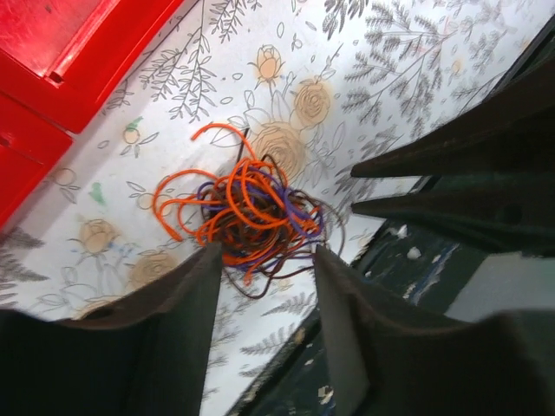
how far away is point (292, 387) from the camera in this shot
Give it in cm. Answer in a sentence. Measured from the camera, point (292, 387) is 28 cm away.
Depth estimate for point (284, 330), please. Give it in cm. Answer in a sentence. The depth of point (284, 330) is 26 cm.
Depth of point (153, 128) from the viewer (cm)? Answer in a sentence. From the lens, point (153, 128) is about 18 cm away.
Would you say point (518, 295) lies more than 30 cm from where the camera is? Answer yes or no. Yes
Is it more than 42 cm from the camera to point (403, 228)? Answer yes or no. No
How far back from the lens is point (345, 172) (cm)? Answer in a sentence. Relative to the camera, point (345, 172) sits at a depth of 25 cm.
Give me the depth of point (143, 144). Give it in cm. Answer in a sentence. Relative to the camera, point (143, 144) sits at a depth of 18 cm.
